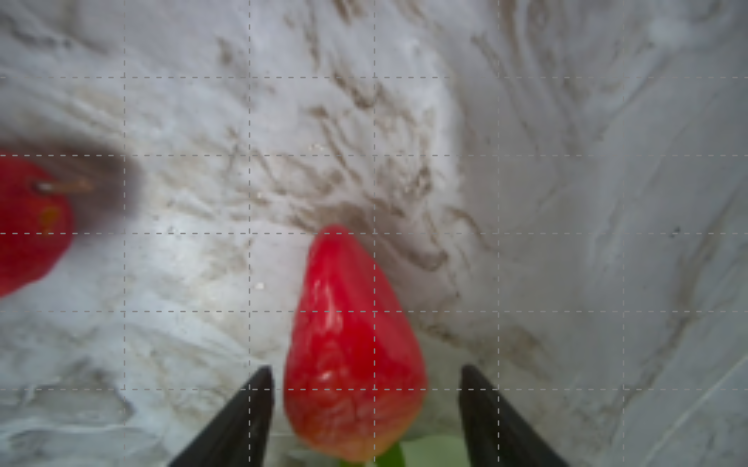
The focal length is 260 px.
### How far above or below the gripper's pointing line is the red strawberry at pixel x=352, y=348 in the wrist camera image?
Move 1.9 centimetres up.

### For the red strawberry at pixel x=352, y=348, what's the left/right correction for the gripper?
Around 0.4 centimetres to the left.

